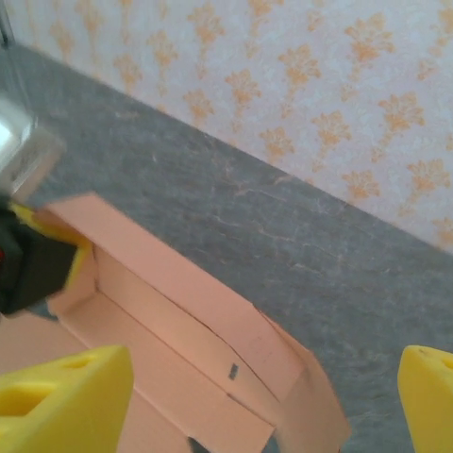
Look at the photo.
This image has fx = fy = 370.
Query: How much further along its pointing direction must the tool tip go to reach the level of the paper box at column 226, row 382? Tell me briefly.
Result: Still 12.1 centimeters.
Query: In which direction and by how much should the end effector translate sideways to align with the paper box at column 226, row 382? Tell me briefly.
Result: About 2.8 centimeters to the left.
Query: Where does the paper box at column 226, row 382 lie vertically with respect to the gripper's line of approach, according to the wrist camera? Tell me briefly.
Result: Offset is 14.9 centimeters down.
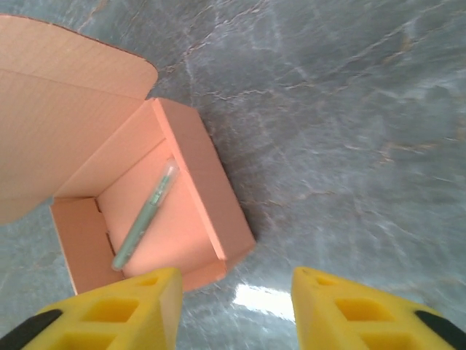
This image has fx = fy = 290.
Query: How much further along its pointing direction must the tool tip go to reach the level of the paper box at column 84, row 142? Tell me briefly.
Result: Still 10.6 centimeters.
Query: In which direction and by how much should the end effector translate sideways to align with the paper box at column 84, row 142? Tell me briefly.
Result: About 9.9 centimeters to the left.
Query: Where does the paper box at column 84, row 142 lie vertically with respect to the gripper's line of approach, according to the wrist camera? Tell me briefly.
Result: Offset is 0.9 centimeters up.
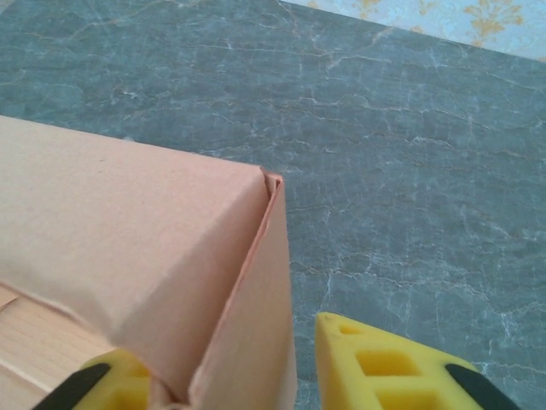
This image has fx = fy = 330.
Query: In which direction and by how much should the end effector translate sideways to align with the paper box at column 207, row 318? Tell me briefly.
Result: About 1.5 centimeters to the left.
Query: Where does the paper box at column 207, row 318 lie vertically with respect to the gripper's line of approach, according to the wrist camera? Tell me briefly.
Result: Offset is 2.1 centimeters up.
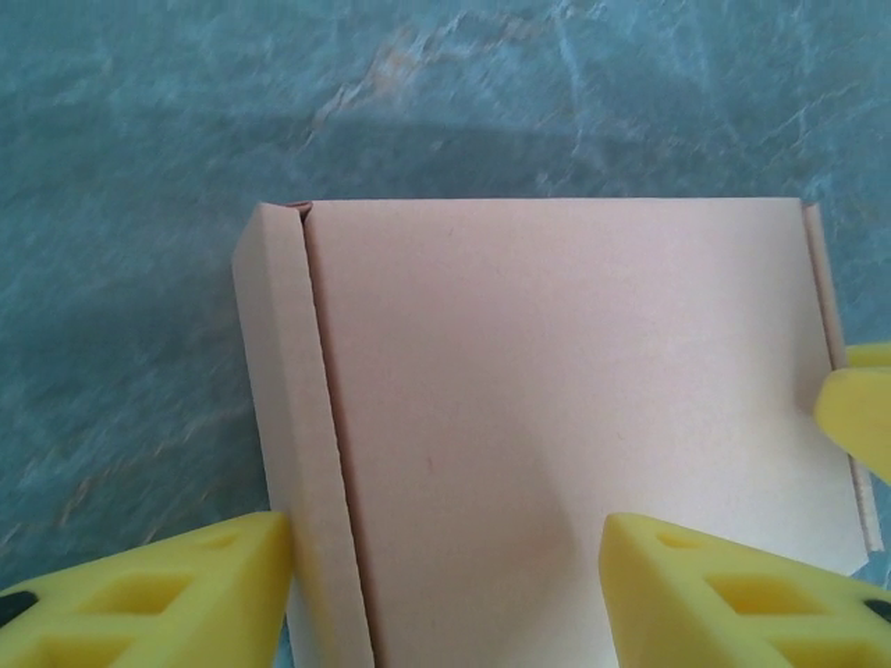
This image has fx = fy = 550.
Query: In which direction and by how much should the end effector translate sideways to align with the matte paper box at column 487, row 375? Tell me briefly.
Result: About 0.7 centimeters to the right.
Query: Where does the matte paper box at column 487, row 375 lie vertically with respect to the gripper's line of approach, according to the wrist camera? Tell me briefly.
Result: Offset is 2.4 centimeters up.
